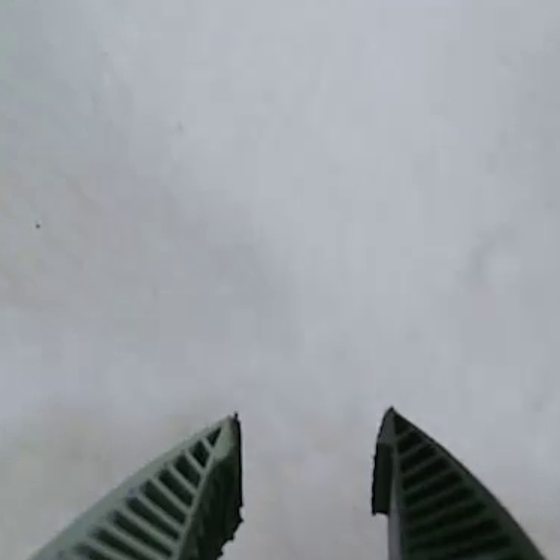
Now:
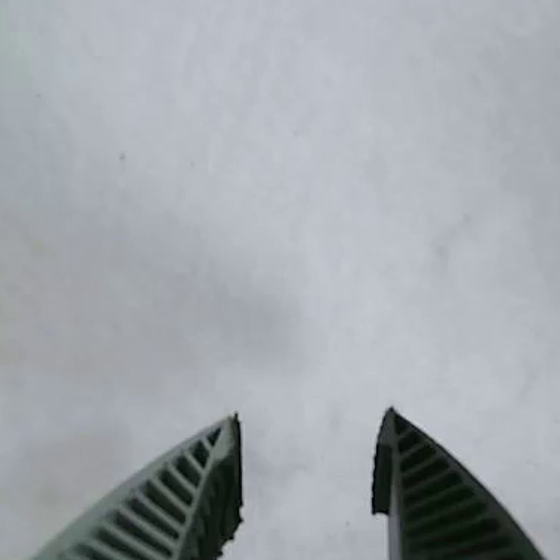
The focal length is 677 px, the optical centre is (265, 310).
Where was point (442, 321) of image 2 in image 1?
[457, 320]
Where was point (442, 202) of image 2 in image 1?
[470, 202]
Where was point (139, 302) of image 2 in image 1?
[159, 274]
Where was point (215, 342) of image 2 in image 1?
[232, 321]
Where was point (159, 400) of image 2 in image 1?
[170, 374]
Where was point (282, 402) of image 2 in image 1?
[292, 386]
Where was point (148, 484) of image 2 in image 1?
on the gripper
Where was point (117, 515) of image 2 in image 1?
on the gripper
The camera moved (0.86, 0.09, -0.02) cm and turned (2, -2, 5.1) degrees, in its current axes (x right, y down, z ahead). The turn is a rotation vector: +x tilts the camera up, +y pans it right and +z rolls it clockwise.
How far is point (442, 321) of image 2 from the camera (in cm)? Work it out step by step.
Match in image 1: (457, 320)
Lens distortion: small
With the camera's turn undone = (457, 320) rotated by (-2, 2, -5.1) degrees = (484, 325)
Disparity in x = 484 - 442 = 42 px
Pixels from centre = 484 - 265 = 219 px
Depth = (focal length * move right - pixels from centre * move ahead) / disparity = (677 * 0.86 - 219 * (-0.02)) / 42 = (582.22 - (-4.38)) / 42 = 586.6 / 42 = 14.0 cm
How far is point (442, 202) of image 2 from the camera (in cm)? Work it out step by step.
Match in image 1: (470, 202)
Lens distortion: small
With the camera's turn undone = (470, 202) rotated by (-2, 2, -5.1) degrees = (485, 206)
Disparity in x = 485 - 442 = 43 px
Pixels from centre = 485 - 265 = 220 px
Depth = (focal length * move right - pixels from centre * move ahead) / disparity = (677 * 0.86 - 220 * (-0.02)) / 43 = (582.22 - (-4.4)) / 43 = 586.62 / 43 = 13.6 cm
